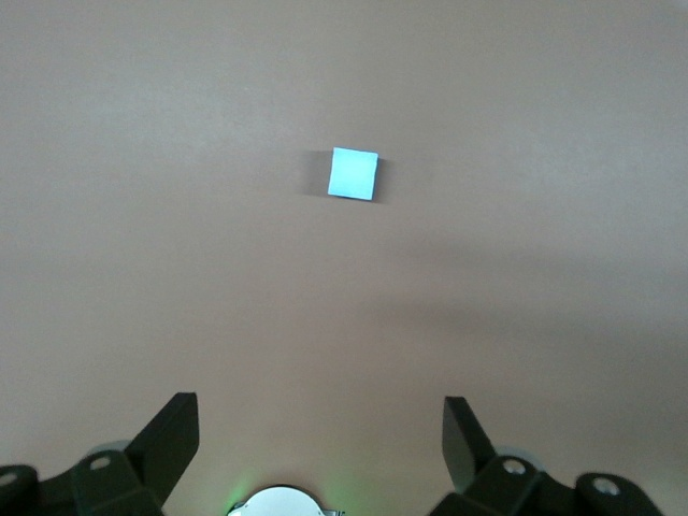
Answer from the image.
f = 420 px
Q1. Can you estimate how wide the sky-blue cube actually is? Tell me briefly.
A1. Something like 5.7 cm.

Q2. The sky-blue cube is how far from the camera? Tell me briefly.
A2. Estimated at 55.3 cm.

